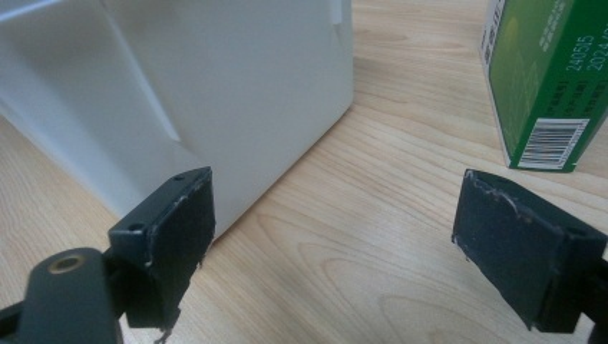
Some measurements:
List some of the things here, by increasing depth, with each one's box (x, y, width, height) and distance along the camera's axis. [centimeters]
1. white plastic box: [0, 0, 353, 235], 9.5 cm
2. green carton box: [480, 0, 128, 172], 12.6 cm

